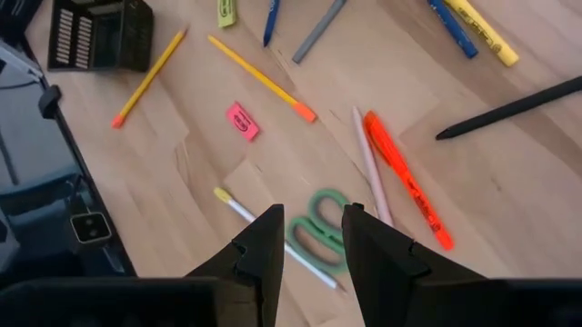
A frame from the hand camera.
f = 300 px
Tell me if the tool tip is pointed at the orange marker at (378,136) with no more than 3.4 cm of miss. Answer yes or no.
No

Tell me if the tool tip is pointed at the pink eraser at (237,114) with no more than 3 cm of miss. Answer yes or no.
No

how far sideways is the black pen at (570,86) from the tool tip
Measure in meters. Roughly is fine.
Right: 0.20 m

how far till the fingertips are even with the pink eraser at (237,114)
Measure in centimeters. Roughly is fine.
24 cm

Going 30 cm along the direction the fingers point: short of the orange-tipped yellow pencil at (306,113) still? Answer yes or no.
No

